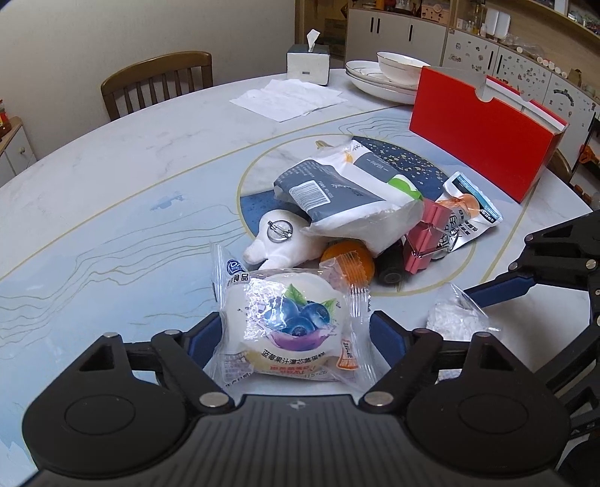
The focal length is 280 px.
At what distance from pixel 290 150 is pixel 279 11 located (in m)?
1.192

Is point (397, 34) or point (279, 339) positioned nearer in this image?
point (279, 339)

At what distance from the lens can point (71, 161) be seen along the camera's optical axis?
13.14 inches

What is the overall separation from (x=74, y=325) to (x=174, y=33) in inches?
45.61

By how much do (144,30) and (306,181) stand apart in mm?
1119

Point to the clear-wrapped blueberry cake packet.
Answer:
(288,329)

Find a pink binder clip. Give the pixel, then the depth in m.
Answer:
[423, 239], 0.181 m

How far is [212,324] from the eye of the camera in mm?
123

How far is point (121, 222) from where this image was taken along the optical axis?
0.240 m

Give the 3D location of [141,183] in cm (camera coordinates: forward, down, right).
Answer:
(28.1, -7.6, -17.9)

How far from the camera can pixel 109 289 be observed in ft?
0.622

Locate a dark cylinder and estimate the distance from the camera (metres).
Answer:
(390,265), 0.191 metres

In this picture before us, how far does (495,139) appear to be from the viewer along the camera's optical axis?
27.4 cm

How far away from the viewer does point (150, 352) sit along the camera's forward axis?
82 mm

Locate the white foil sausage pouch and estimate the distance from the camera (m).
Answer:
(469, 213), 0.240 m

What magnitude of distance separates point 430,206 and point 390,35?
2.442 meters

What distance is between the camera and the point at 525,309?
0.182 m

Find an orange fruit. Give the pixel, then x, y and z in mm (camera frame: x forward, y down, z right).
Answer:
(350, 260), at (177, 7, 34)

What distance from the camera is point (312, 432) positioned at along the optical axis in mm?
47

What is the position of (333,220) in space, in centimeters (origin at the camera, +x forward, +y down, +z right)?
(15.2, -1.6, 2.0)

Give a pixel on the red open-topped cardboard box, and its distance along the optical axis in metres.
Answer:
[484, 130], 0.282 metres

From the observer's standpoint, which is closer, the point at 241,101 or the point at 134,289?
the point at 134,289

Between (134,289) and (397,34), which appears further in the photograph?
(397,34)
